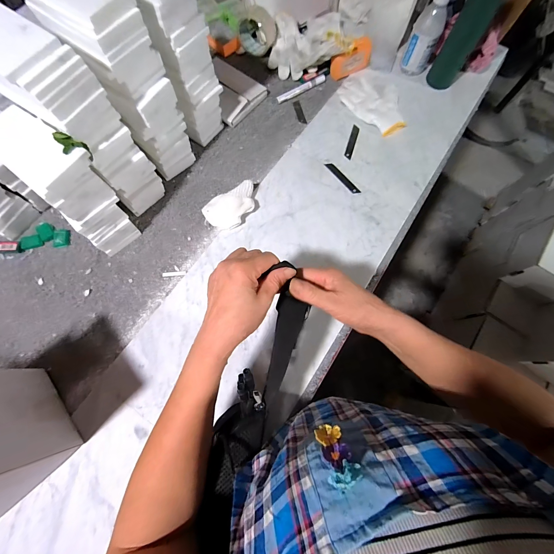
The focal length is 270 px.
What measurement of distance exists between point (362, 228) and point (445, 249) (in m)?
1.172

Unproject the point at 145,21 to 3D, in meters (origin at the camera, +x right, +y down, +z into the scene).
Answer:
(-0.195, -0.377, 0.402)

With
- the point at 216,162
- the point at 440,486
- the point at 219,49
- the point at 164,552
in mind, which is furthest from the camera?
the point at 219,49

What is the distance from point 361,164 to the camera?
626mm

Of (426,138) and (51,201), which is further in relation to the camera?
(426,138)

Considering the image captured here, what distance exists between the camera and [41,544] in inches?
15.97

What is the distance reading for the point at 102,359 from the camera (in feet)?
1.596

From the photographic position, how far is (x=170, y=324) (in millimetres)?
497

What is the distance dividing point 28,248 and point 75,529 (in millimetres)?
512

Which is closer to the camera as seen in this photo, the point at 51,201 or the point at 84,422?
the point at 51,201

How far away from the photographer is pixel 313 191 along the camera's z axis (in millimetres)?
596

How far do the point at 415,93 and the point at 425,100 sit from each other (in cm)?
3.4

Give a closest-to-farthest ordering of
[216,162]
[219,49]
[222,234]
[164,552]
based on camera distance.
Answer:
[164,552], [222,234], [216,162], [219,49]

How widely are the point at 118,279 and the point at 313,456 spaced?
0.484 m

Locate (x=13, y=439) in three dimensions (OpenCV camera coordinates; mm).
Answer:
(-345, 213, 356)

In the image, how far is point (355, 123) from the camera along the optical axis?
0.665m

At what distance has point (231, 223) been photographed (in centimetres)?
55.3

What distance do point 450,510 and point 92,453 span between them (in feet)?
1.670

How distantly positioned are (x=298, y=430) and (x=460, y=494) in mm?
154

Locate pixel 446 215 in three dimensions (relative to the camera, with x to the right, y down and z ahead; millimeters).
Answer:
(969, -355, 1560)

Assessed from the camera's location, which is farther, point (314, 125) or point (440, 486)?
point (314, 125)

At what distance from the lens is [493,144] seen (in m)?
1.694

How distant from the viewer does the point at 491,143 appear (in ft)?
5.547
